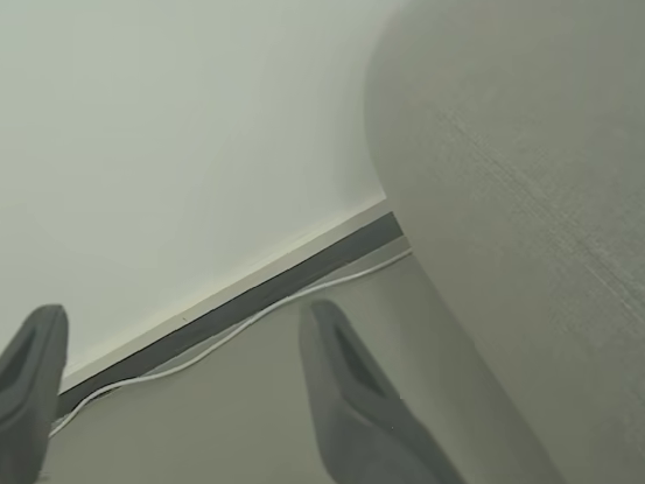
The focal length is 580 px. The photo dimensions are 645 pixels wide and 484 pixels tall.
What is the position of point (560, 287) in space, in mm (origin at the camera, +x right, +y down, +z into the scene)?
(98, 20, 275)

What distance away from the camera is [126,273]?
717 mm

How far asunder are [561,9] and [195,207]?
0.452m

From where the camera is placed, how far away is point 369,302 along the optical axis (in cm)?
74.9

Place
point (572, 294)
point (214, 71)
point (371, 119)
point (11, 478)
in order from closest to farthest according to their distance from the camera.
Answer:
point (11, 478) < point (572, 294) < point (371, 119) < point (214, 71)

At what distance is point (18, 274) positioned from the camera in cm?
66.4

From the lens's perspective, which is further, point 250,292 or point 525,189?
point 250,292

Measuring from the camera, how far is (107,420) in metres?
0.784

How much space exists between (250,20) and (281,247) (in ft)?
0.974

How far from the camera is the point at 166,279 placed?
2.435ft

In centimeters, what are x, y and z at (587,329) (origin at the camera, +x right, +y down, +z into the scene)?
(10.4, 3.6, 26.2)

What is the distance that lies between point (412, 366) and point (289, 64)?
350mm

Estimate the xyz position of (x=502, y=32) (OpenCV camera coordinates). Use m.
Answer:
(0.097, -0.117, 0.359)

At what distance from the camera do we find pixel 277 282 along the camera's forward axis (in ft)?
2.599

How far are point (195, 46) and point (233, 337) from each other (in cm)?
40.0

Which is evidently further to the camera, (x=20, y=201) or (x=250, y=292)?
(x=250, y=292)

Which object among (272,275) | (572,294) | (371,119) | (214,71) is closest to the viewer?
(572,294)

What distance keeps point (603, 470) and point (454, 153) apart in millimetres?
173

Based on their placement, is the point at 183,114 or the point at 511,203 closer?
the point at 511,203

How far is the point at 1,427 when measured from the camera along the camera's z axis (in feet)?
0.232

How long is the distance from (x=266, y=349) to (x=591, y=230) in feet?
1.796

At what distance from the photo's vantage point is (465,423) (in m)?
0.595

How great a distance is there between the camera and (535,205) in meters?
0.291
